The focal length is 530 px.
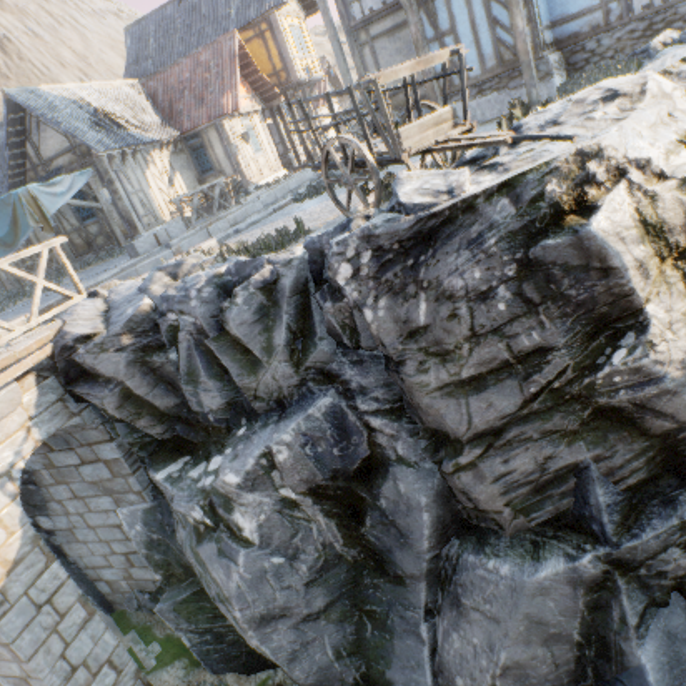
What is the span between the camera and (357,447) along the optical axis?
6.85m

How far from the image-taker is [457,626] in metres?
7.08

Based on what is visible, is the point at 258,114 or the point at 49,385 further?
the point at 258,114

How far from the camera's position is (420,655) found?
24.2 feet

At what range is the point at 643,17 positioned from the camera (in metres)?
13.7

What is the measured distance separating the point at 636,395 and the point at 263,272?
4622mm

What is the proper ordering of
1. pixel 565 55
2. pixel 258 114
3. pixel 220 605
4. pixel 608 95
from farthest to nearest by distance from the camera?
pixel 258 114
pixel 565 55
pixel 220 605
pixel 608 95

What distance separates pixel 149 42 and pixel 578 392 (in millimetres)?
30796

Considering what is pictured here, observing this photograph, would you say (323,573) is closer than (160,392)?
Yes

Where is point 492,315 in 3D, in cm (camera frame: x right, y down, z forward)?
(159, -28, 574)

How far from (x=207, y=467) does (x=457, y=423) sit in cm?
416

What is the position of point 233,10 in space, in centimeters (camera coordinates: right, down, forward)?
(-532, -1607, 2639)

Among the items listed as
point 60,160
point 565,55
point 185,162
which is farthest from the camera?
point 185,162

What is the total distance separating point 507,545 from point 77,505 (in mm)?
8153

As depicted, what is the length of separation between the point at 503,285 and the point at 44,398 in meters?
6.94

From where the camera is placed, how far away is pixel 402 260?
596 cm

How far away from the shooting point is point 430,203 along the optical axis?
589cm

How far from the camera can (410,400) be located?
6497 millimetres

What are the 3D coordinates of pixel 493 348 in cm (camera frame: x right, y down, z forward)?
(165, 8, 586)

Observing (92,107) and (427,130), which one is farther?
(92,107)

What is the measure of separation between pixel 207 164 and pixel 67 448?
689 inches

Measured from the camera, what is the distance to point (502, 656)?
22.4ft

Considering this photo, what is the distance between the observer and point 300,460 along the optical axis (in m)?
6.95
